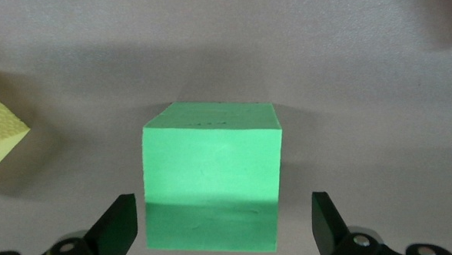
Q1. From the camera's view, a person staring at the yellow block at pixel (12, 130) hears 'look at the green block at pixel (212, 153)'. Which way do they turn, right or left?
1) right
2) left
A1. 1) right

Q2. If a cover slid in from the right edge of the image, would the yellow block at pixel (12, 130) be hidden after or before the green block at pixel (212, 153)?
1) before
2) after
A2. 2) after

